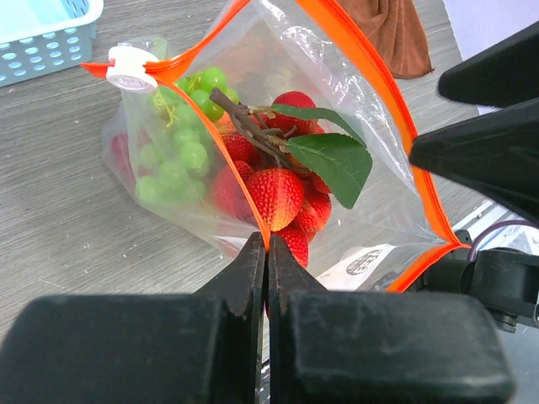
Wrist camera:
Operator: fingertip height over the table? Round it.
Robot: 0.21m
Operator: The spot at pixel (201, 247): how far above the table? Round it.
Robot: 0.00m
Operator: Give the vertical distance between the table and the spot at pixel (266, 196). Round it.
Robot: 0.17m
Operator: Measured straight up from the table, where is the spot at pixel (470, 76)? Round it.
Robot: 0.25m
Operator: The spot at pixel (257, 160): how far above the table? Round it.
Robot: 0.15m
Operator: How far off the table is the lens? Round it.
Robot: 0.34m
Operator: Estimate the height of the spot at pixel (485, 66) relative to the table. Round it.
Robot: 0.26m
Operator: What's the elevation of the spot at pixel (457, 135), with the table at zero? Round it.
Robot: 0.27m
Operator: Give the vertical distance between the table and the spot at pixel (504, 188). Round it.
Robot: 0.27m
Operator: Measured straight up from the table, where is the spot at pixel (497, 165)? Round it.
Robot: 0.27m
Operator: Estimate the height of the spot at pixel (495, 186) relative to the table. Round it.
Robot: 0.27m
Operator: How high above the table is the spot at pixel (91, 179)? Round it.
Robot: 0.00m
